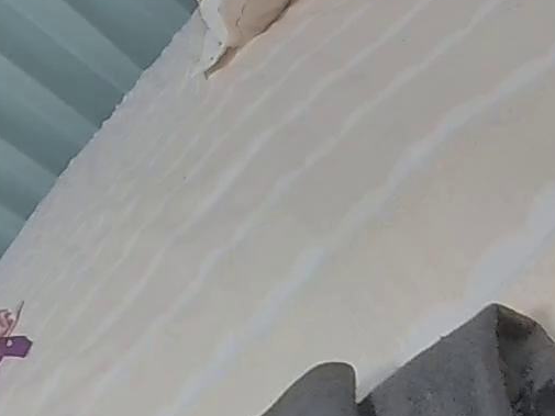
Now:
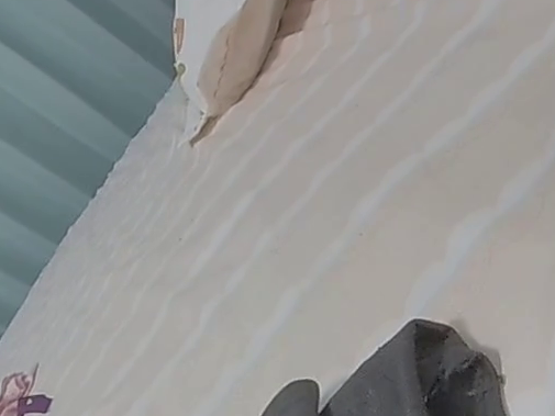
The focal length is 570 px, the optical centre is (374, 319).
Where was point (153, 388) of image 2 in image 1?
[139, 346]
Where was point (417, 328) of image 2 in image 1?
[496, 317]
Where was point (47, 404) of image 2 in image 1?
[27, 347]
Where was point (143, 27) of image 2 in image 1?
out of view
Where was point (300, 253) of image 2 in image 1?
[327, 203]
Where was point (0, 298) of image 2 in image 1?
out of view
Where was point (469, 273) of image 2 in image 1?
out of view
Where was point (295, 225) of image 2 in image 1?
[322, 170]
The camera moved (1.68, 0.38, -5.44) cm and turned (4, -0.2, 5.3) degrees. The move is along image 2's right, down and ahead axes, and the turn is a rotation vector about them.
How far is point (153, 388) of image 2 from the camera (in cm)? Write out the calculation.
Match in image 1: (139, 346)
Lens distortion: too large to triangulate
Depth ≈ 38.2 cm
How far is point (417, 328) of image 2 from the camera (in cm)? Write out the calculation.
Match in image 1: (496, 317)
Lens distortion: small
Without the rotation = (496, 317) rotated by (-4, 0.2, -5.3) degrees = (499, 345)
Parallax in x = 499 − 417 = 82 px
Pixels from centre = 499 − 374 = 125 px
Depth = (focal length × move right − pixels from centre × move ahead) ÷ parallax = (570 × 1.68 − 125 × (-5.44)) ÷ 82 = (957.6 − (-680)) ÷ 82 = 1637.6 ÷ 82 = 20.0 cm
